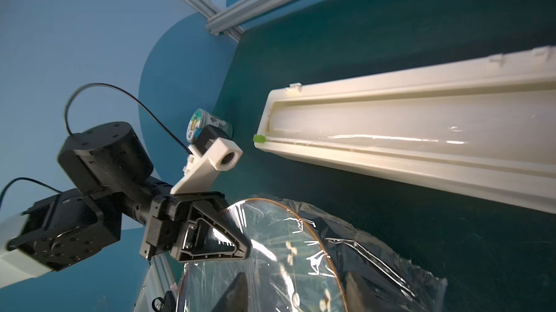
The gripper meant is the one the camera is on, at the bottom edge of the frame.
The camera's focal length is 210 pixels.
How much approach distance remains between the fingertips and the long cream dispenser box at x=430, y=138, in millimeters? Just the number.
113
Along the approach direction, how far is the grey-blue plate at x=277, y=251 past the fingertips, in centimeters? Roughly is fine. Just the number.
7
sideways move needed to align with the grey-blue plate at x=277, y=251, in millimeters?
left by 13
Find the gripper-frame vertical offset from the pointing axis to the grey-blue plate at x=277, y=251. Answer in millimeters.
down by 46
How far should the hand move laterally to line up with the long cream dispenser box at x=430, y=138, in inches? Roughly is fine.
right by 5
